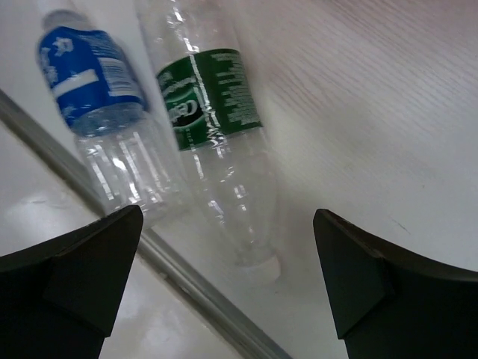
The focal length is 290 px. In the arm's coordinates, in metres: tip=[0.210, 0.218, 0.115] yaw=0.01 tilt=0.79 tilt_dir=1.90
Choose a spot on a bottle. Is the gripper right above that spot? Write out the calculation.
Bottle: at (95, 91)
Going straight down, the gripper lands at: (264, 189)
Error right in the picture ≈ -0.120 m
Error up in the picture ≈ 0.074 m
Picture right, in the arm's axes = (cos(yaw), sin(yaw)) = (cos(0.01), sin(0.01)) = (1.000, 0.010)
Picture up, in the arm's axes = (-sin(yaw), cos(yaw)) = (-0.010, 1.000)
Move = error right × picture right + error up × picture up = -0.120 × (1.000, 0.010) + 0.074 × (-0.010, 1.000) = (-0.121, 0.073) m
New position = tip + move = (0.210, 0.218) + (-0.121, 0.073) = (0.089, 0.291) m
Length of the move = √((-0.121)² + 0.073²) = 0.141 m
Lined up (within 0.02 m)? 0.141 ≥ 0.02, so no
